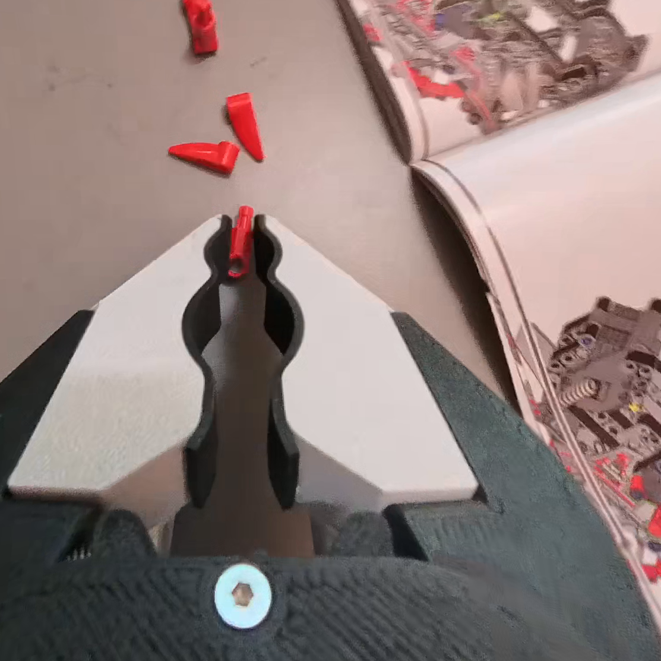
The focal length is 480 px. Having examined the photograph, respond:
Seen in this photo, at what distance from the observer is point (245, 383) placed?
155 mm

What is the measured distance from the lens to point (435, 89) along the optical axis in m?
0.155

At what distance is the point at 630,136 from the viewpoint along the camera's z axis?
0.162 meters

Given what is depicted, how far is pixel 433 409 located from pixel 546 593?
26 millimetres

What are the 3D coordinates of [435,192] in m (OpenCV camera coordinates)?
(0.031, -0.047, 0.158)

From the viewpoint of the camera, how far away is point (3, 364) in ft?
0.451

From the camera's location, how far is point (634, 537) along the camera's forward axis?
182 millimetres

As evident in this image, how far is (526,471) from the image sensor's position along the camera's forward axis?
76 mm

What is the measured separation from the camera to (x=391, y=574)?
0.058 meters

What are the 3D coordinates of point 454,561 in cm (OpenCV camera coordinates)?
(1.3, 2.6, 6.5)

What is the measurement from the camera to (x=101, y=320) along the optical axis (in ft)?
0.280

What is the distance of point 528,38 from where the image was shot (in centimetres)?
16.1

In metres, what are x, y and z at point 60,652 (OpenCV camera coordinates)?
(-0.026, 0.030, 0.046)
